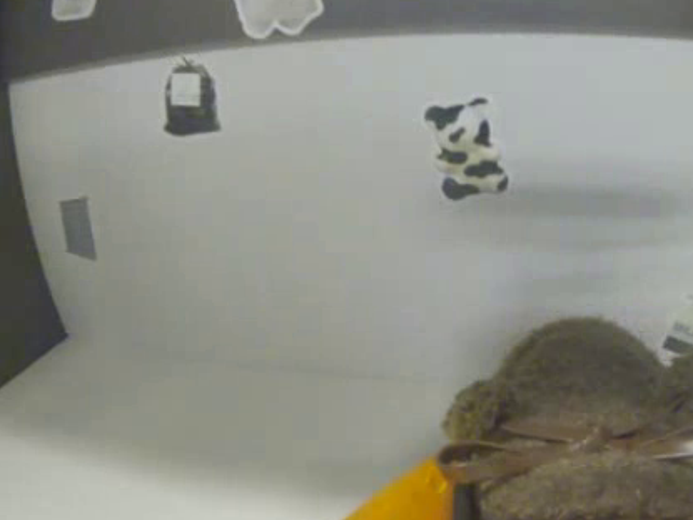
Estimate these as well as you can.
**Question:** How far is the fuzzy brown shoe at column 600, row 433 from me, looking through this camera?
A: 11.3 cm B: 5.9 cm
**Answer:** A: 11.3 cm

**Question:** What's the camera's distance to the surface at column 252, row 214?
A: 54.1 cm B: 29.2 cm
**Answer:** B: 29.2 cm

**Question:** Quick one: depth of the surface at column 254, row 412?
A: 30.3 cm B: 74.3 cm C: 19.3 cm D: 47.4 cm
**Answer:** A: 30.3 cm

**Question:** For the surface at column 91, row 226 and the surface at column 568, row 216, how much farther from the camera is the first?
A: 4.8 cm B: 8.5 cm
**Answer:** B: 8.5 cm

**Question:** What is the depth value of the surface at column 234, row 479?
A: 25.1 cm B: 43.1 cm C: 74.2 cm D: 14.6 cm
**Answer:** A: 25.1 cm

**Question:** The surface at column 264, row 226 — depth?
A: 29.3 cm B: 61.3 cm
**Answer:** A: 29.3 cm

